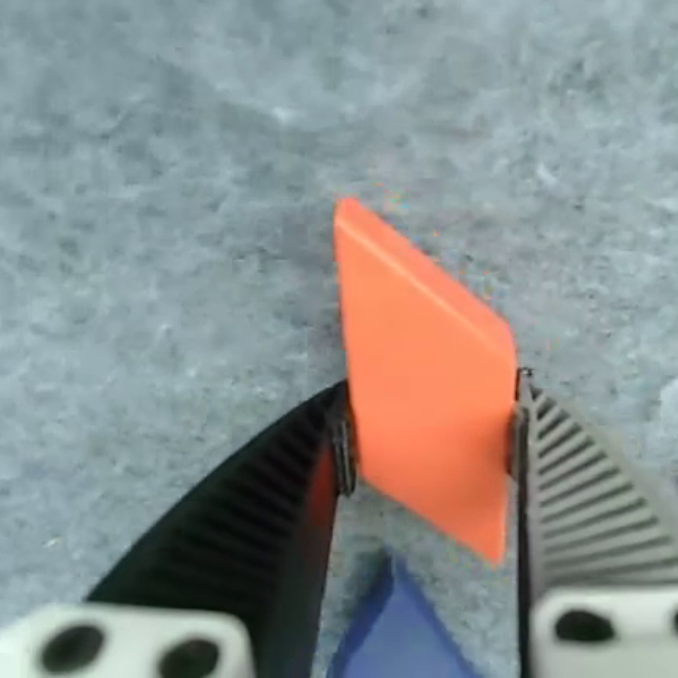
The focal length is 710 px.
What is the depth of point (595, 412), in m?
0.136
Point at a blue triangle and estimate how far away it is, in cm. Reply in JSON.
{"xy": [396, 637], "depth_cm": 15.7}
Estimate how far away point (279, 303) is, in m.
0.125
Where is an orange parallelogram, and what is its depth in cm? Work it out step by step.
Location: (431, 355)
Opposite edges: (349, 387), (516, 371)
Size in the image = sqrt((516 - 349)**2 + (387 - 371)**2) = 168 px
Physical size ~ 2.8 cm
Distance = focal length * physical size / size in the image = 710 * 2.8 / 168 = 11.8 cm
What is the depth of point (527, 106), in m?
0.106
